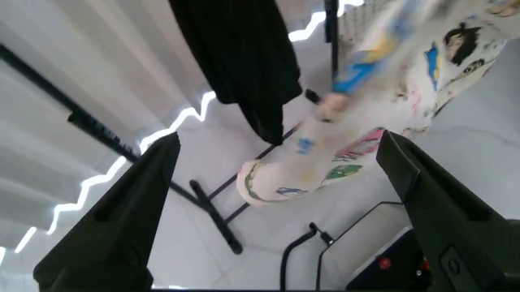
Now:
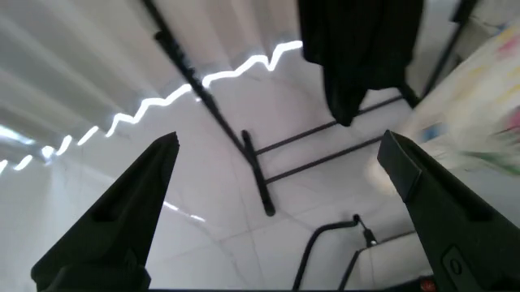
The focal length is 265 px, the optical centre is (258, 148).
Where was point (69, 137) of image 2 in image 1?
[3, 249]
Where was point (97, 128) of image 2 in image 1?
[35, 228]
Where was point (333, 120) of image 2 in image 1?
[270, 145]
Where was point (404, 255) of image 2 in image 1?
[358, 242]
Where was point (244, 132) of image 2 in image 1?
[192, 182]
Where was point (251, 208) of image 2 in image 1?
[219, 252]
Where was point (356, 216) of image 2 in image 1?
[312, 225]
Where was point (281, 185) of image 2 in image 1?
[241, 220]
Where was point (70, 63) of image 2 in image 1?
out of view
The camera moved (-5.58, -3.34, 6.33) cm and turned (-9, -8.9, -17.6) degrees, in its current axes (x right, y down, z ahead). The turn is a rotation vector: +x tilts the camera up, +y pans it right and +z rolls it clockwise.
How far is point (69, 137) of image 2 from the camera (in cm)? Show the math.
Same point in image 1: (3, 249)
Lens distortion: small
Corrected for the turn = (3, 249) rotated by (9, 8.9, 17.6) degrees = (67, 132)
Parallax in y = 132 - 137 = -5 px, too small to triangulate
Depth ≈ 142.9 cm
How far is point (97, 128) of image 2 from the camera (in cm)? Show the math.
Same point in image 1: (35, 228)
Lens distortion: small
Corrected for the turn = (35, 228) rotated by (9, 8.9, 17.6) degrees = (94, 123)
Parallax in y = 123 - 128 = -5 px, too small to triangulate
Depth ≈ 142.7 cm
